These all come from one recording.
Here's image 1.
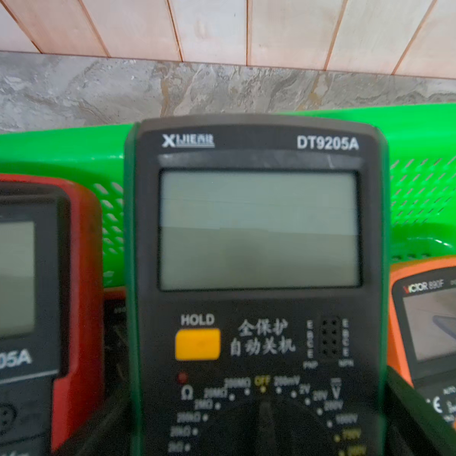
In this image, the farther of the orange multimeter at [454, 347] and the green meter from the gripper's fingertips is the orange multimeter.
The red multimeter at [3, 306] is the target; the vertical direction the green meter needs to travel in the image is down.
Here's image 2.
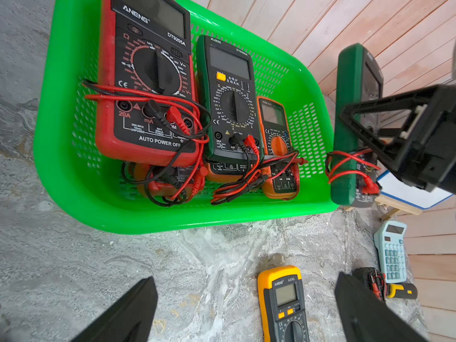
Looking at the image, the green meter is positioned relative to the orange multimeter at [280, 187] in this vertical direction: up.
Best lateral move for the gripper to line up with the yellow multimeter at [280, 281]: right.
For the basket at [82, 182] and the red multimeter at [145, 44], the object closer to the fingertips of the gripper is the basket.
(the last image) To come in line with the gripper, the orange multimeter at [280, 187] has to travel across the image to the left.
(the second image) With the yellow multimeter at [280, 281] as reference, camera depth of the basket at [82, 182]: closer.
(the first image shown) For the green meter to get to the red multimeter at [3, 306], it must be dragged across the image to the left.
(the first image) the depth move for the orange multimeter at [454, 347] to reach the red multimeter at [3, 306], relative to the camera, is closer
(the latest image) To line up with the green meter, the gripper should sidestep right.
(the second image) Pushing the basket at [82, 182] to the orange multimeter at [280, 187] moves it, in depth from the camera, farther
